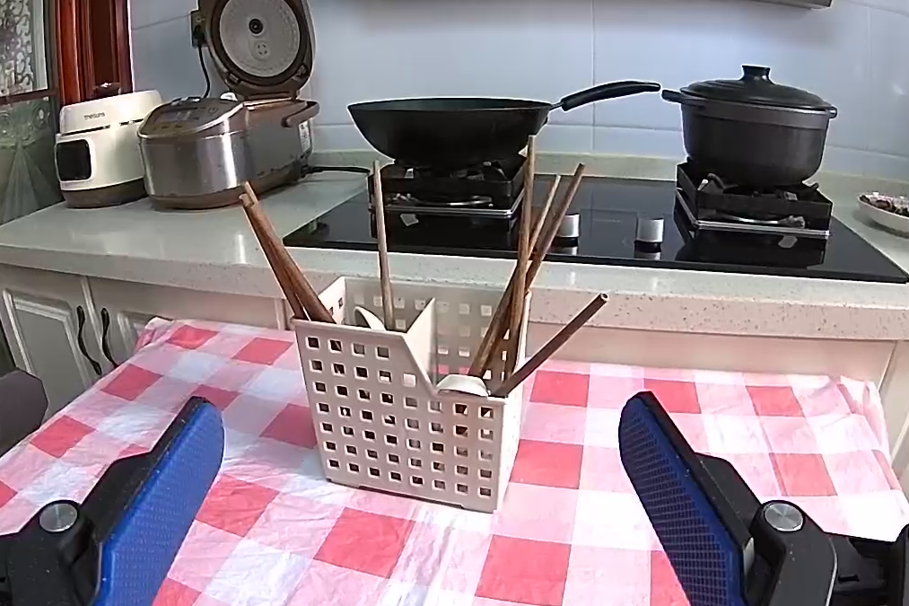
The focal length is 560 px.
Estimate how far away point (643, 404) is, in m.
0.109
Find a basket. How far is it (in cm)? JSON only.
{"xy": [390, 431], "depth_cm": 37.3}
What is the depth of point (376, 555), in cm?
34.2
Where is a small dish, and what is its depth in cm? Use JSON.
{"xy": [894, 220], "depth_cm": 63.8}
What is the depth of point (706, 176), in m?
0.712
